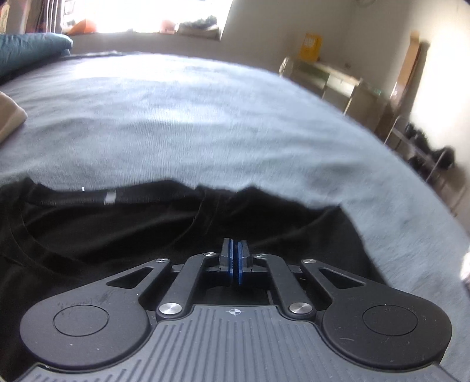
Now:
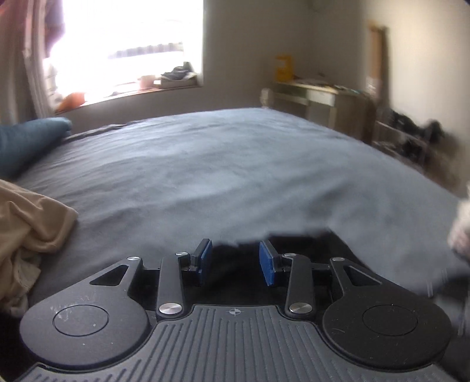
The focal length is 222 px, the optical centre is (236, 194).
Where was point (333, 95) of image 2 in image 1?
[354, 87]
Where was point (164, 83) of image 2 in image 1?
[184, 28]
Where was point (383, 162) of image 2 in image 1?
[397, 162]
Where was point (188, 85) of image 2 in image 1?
[207, 37]
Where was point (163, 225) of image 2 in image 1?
[109, 142]
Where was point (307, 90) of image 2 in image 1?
[328, 74]
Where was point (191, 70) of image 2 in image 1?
[214, 24]
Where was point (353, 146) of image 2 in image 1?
[367, 135]
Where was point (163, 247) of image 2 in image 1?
[94, 168]
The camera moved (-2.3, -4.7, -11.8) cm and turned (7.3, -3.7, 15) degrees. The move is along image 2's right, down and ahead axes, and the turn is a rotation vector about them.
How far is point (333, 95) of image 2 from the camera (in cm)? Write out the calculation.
Same point in image 1: (354, 87)
Lens distortion: too large to triangulate
Depth: about 136.6 cm
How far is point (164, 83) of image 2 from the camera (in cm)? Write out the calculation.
Same point in image 1: (184, 28)
Lens distortion: too large to triangulate
Depth: about 175.2 cm
